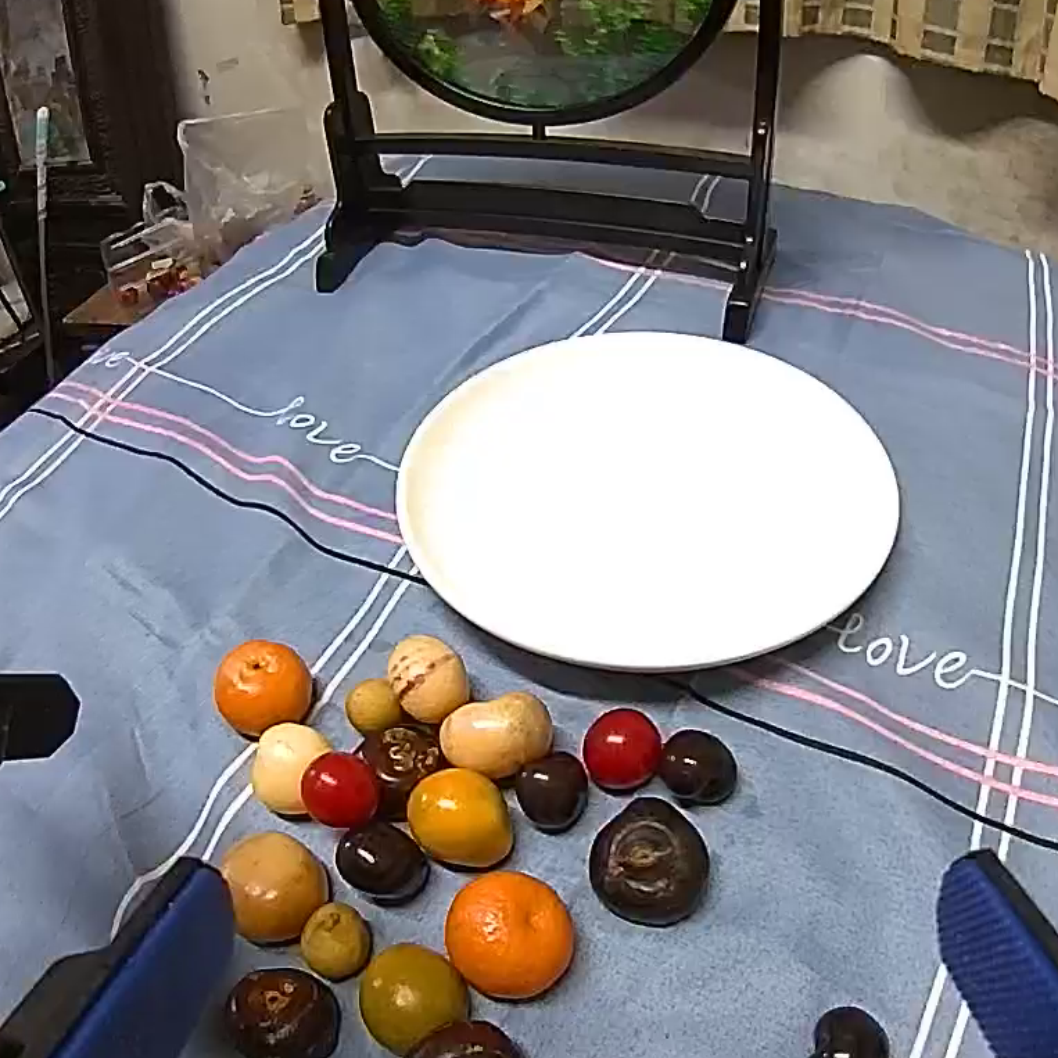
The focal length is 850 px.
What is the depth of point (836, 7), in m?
0.87
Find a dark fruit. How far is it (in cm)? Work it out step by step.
Position in the image: (649, 854)
Opposite edges: (608, 822), (692, 907)
Apparent size = sqrt((692 - 608)^2 + (907 - 822)^2) = 120 px
True size ≈ 4.6 cm
Depth = focal length * true size / apparent size = 850 * 4.6 / 120 = 32.6 cm
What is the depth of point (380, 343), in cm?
57.3
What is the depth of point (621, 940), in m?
0.30
